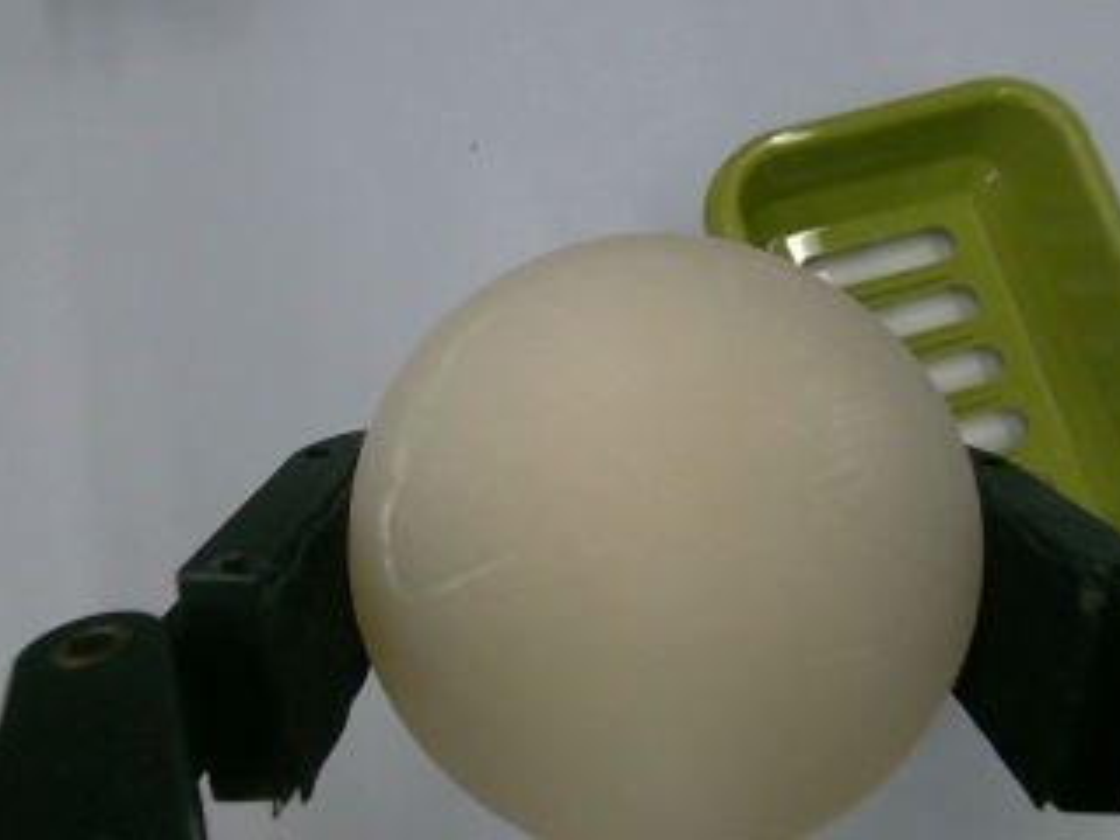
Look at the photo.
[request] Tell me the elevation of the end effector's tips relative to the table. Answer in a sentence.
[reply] I'd estimate 8.8 centimeters.
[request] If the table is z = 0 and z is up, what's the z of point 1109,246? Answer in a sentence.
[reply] It's 3.4 centimeters up.
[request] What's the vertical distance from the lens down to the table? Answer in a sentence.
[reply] It's 20.0 centimeters up.
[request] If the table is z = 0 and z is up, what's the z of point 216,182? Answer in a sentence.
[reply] Its height is 0.0 centimeters.
